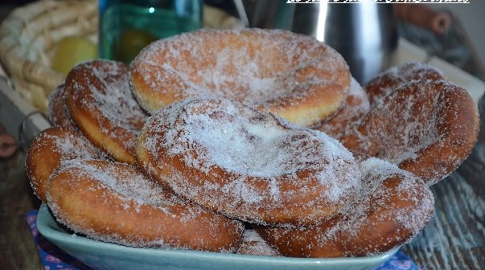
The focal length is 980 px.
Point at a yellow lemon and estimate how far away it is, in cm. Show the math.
Position in the image: (72, 53)
Edge pixels: (52, 63), (92, 42)
Size in pixels = sqrt((92 - 52)^2 + (63 - 42)^2) = 45 px
Physical size ≈ 3.5 cm
Distance = focal length * physical size / size in pixels = 980 * 3.5 / 45 = 76.2 cm
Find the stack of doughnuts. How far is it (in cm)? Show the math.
Position in the image: (248, 148)
Edge pixels: (29, 151), (470, 148)
Size in pixels = sqrt((470 - 29)^2 + (151 - 148)^2) = 441 px
Physical size ≈ 21.9 cm
Distance = focal length * physical size / size in pixels = 980 * 21.9 / 441 = 48.7 cm
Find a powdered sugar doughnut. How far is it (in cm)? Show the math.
Position in the image: (246, 162)
Edge pixels: (140, 135), (357, 190)
Size in pixels = sqrt((357 - 140)^2 + (190 - 135)^2) = 224 px
Physical size ≈ 10.5 cm
Distance = focal length * physical size / size in pixels = 980 * 10.5 / 224 = 45.9 cm
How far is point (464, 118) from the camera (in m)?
0.508
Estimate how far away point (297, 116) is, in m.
0.520
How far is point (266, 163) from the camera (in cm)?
47.1
